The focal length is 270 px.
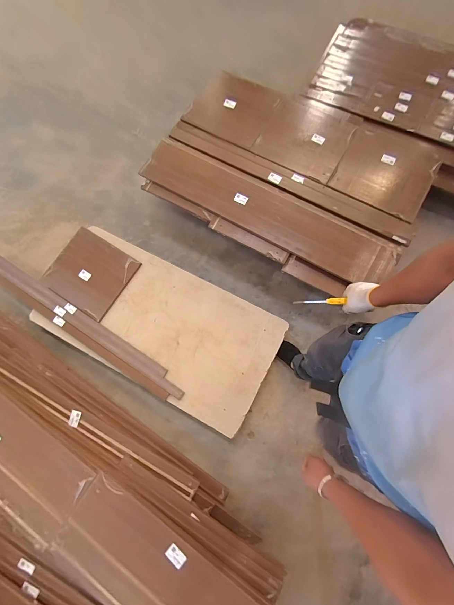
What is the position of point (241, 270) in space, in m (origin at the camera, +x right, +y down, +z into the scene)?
(0.078, -0.174, 1.462)

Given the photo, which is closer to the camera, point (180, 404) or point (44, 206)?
point (180, 404)

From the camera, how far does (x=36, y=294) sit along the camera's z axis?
1.365m

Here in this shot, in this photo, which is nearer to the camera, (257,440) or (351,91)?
(257,440)

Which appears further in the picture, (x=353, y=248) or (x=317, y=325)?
(x=317, y=325)

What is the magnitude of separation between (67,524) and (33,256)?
1345 millimetres

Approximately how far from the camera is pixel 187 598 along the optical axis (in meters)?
0.822

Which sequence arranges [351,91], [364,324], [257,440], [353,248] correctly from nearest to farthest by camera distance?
[364,324]
[353,248]
[257,440]
[351,91]

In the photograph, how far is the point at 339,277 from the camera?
116.8 cm

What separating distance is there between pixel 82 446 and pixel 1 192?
1534 millimetres

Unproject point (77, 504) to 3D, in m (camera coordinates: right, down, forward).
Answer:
(-0.487, 0.659, 0.881)

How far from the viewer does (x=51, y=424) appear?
99.9 cm

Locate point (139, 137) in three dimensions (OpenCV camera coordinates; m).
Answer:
(-0.542, -1.029, 1.678)

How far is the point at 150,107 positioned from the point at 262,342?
5.098ft

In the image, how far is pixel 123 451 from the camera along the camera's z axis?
1.044 metres

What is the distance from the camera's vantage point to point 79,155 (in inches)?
62.17

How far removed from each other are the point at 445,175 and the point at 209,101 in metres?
1.278

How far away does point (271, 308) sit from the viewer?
1.430 metres

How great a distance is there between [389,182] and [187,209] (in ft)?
3.090

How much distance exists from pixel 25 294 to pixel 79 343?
391 mm

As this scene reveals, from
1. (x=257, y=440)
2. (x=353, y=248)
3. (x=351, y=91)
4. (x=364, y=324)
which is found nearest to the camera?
(x=364, y=324)

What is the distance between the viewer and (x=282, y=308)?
1.412 metres

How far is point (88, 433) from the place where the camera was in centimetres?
104.8
